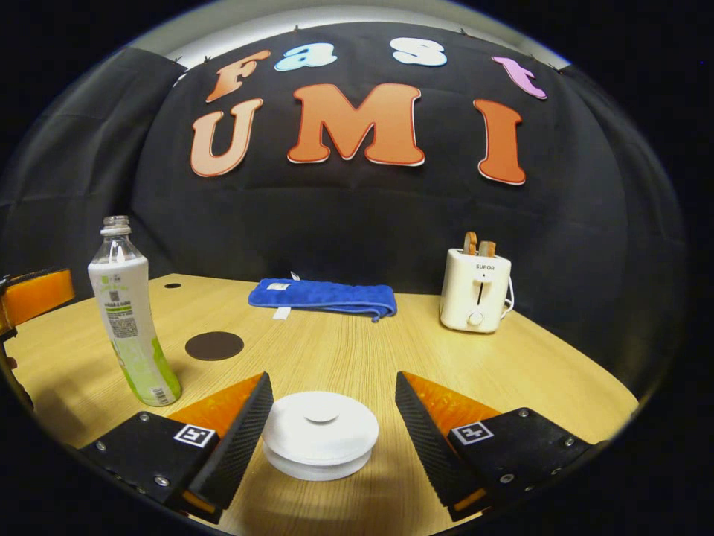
- the surface at (306, 251) camera distance: 0.68 metres
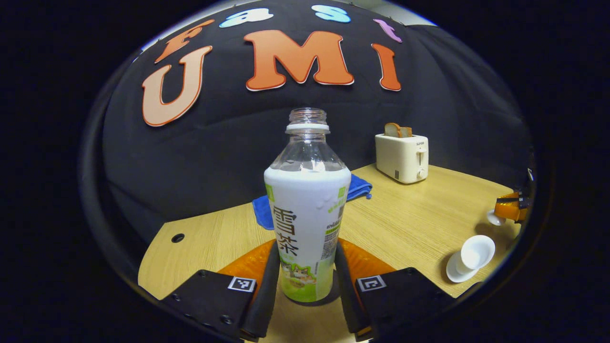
- the surface at (229, 101) camera distance: 0.33 metres
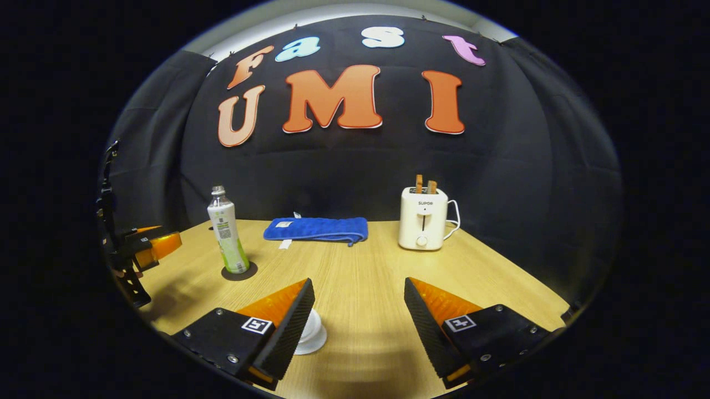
- the surface at (501, 259) camera distance: 0.34 metres
